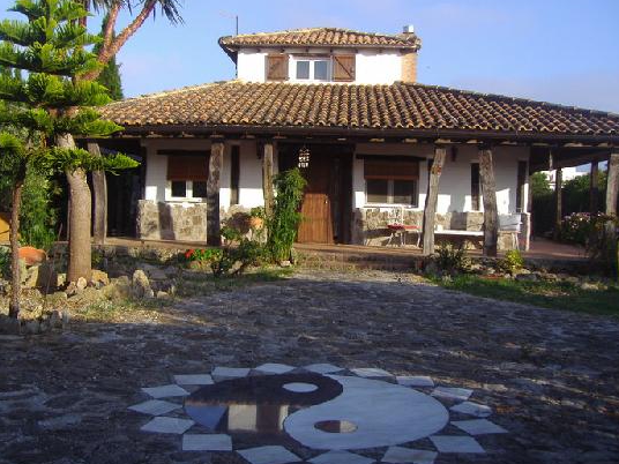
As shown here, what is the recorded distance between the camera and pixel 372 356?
5.97m

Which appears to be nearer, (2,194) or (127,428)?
(127,428)

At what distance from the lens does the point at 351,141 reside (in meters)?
13.7

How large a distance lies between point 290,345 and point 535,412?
2568mm

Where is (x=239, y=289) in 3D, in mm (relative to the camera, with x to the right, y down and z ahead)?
(-1069, 874, 9658)

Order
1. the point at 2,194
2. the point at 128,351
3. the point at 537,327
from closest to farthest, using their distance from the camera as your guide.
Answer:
the point at 128,351 < the point at 537,327 < the point at 2,194

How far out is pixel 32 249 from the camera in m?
11.9

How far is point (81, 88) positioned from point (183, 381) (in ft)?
10.5

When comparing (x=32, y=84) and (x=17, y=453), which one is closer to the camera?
(x=17, y=453)

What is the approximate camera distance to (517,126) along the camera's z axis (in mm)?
12876

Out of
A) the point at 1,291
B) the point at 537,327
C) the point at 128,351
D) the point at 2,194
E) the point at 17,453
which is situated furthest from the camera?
the point at 2,194

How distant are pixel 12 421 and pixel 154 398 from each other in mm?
946

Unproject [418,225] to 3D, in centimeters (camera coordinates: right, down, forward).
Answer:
(256, -15, 1485)

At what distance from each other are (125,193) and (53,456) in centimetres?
1596

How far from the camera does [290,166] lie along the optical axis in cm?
1552

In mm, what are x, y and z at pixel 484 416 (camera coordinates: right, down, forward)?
(1181, 1244, 4294)

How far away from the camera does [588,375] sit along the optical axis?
5.42 meters

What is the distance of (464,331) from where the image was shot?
7.10 meters

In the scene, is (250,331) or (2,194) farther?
(2,194)

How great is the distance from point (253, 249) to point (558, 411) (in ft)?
24.5

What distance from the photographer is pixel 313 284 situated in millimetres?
10224

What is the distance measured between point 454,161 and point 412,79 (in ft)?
15.3

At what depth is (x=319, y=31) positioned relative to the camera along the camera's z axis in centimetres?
1824
